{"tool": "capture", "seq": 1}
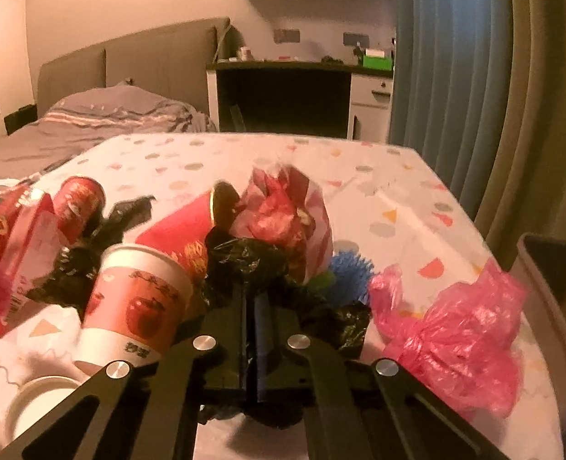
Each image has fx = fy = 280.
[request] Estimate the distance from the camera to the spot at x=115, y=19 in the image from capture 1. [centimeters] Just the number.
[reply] 145
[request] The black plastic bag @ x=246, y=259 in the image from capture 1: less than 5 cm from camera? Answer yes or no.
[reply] no
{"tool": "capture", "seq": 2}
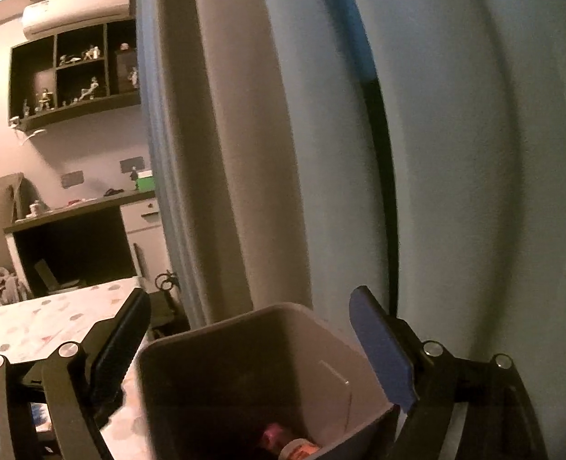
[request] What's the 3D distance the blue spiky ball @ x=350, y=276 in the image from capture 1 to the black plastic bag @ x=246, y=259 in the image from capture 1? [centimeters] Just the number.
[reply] 14
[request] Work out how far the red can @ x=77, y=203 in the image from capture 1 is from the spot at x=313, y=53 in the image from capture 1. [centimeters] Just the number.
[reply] 184
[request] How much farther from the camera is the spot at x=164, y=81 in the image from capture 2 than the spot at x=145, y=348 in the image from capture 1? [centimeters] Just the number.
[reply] 27
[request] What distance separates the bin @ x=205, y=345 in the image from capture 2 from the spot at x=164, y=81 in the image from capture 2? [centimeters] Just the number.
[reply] 42
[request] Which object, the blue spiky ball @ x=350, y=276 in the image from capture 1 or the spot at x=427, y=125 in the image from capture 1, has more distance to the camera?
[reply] spot at x=427, y=125 in the image from capture 1
